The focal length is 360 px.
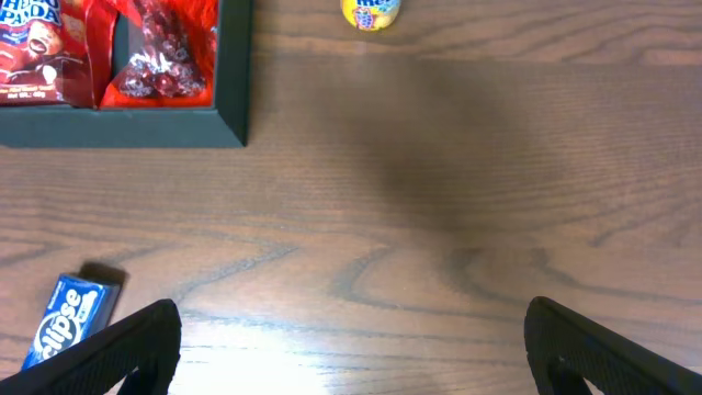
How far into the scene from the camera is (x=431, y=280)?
0.30 m

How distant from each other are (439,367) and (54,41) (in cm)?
39.5

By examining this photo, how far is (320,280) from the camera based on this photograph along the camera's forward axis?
0.970ft

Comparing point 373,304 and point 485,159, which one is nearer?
point 373,304

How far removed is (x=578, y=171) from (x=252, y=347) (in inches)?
12.73

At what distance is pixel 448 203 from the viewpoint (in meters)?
0.31

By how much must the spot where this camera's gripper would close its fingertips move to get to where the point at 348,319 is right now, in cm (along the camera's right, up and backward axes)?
(0.1, -6.6, -19.6)

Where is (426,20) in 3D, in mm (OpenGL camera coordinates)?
(77, 173, -348)

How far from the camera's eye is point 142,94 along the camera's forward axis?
285mm

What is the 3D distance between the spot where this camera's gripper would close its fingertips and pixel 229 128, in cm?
21.1

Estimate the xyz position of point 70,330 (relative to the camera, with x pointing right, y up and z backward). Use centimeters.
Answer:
(-20.3, -9.9, -25.9)

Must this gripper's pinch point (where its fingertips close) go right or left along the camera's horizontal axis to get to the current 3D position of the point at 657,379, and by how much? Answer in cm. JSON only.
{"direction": "right", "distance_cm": 4.9}

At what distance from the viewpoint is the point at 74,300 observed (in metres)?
0.26

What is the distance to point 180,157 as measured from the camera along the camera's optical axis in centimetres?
31.1

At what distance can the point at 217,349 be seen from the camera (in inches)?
11.11

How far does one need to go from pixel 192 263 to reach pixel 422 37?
0.969 ft

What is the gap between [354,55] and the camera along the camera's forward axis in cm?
33.8

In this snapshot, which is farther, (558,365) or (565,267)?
(565,267)

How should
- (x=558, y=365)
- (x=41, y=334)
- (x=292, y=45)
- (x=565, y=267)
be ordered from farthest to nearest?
(x=292, y=45), (x=565, y=267), (x=41, y=334), (x=558, y=365)

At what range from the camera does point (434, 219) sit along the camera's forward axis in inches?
12.19

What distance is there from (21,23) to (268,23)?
190 mm

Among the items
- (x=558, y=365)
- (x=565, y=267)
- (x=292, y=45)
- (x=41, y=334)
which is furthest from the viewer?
(x=292, y=45)

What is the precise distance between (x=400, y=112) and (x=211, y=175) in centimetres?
17.9

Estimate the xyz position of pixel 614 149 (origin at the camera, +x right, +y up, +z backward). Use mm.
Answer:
(249, 43, -329)

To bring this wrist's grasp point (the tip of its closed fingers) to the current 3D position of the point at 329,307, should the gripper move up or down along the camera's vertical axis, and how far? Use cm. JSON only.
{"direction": "down", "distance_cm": 5.7}

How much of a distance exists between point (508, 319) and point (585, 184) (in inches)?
5.59
